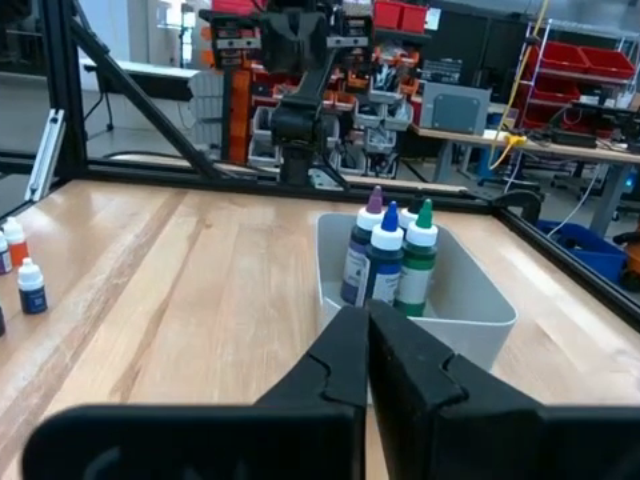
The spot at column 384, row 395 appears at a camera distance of 84mm.
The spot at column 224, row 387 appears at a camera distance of 315mm.
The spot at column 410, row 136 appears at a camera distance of 2617mm.
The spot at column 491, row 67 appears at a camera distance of 4223mm.
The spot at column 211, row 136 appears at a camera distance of 2725mm.
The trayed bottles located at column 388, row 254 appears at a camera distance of 372mm.
